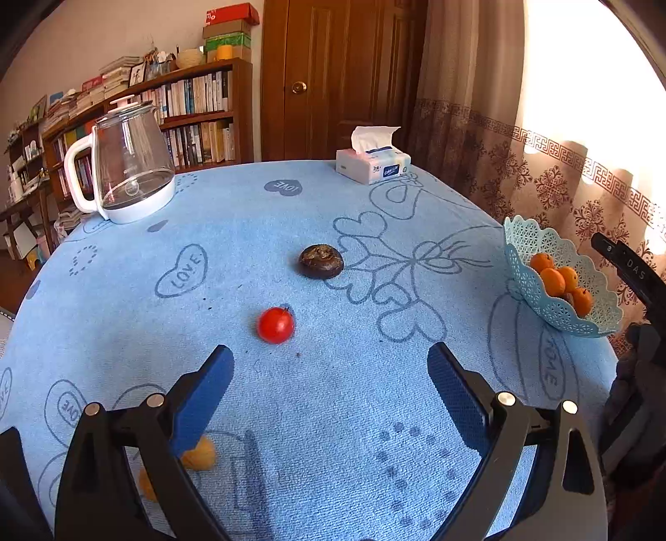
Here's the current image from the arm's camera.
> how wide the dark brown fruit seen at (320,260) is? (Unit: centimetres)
4.3
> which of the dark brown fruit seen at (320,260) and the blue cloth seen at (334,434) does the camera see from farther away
dark brown fruit
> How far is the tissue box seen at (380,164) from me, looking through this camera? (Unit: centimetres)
43.0
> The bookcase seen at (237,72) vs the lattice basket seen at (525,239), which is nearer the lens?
lattice basket
